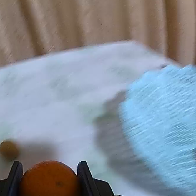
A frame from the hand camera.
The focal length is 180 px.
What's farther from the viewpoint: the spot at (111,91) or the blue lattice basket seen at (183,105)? the spot at (111,91)
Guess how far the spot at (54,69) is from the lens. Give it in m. 0.425m
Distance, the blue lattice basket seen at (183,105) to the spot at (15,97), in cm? 30.6cm
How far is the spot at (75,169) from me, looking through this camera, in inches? 7.5in
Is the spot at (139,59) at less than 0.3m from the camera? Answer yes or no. no
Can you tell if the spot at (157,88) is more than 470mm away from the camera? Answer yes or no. no
